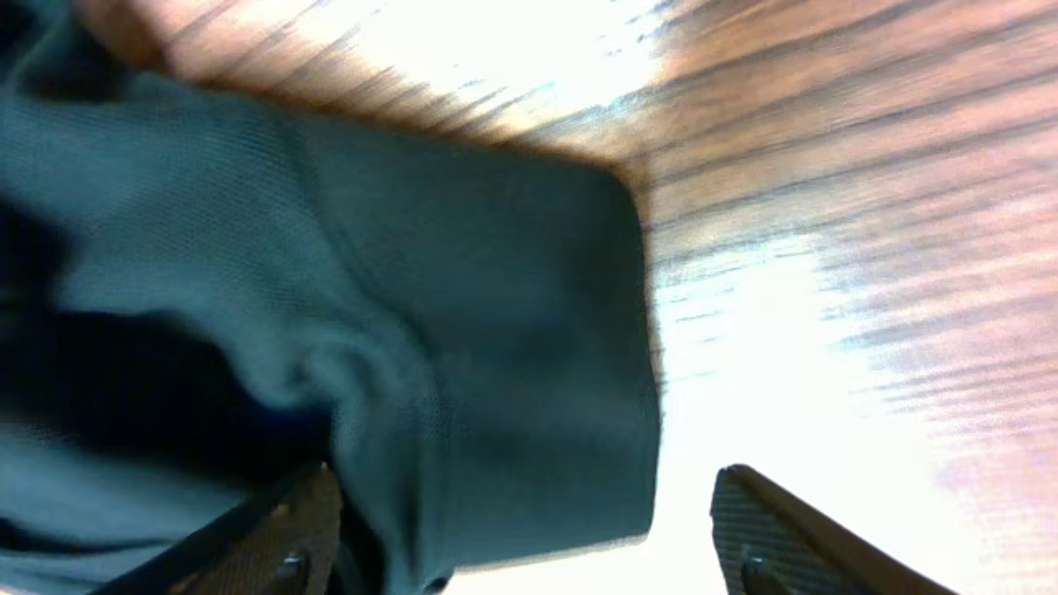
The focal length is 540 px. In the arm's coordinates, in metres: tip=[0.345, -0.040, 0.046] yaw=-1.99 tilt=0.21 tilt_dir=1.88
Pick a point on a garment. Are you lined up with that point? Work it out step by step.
Garment: pixel (306, 286)
Where the gripper would land: (553, 344)
Gap right in the image ≈ -0.059 m
Gap up in the image ≈ 0.013 m
Image right, in the arm's axes = (cos(yaw), sin(yaw)) = (cos(-1.99), sin(-1.99)) = (-0.407, -0.913)
Image up, in the arm's axes = (-sin(yaw), cos(yaw)) = (0.913, -0.407)
Move = gap right * image right + gap up * image up = -0.059 * (-0.407, -0.913) + 0.013 * (0.913, -0.407) = (0.036, 0.049) m
New position = tip + move = (0.345, -0.040) + (0.036, 0.049) = (0.381, 0.009) m
Distance to move = sqrt(0.036^2 + 0.049^2) = 0.061 m
Lined up (within 0.02 m)? 0.061 >= 0.02, so no
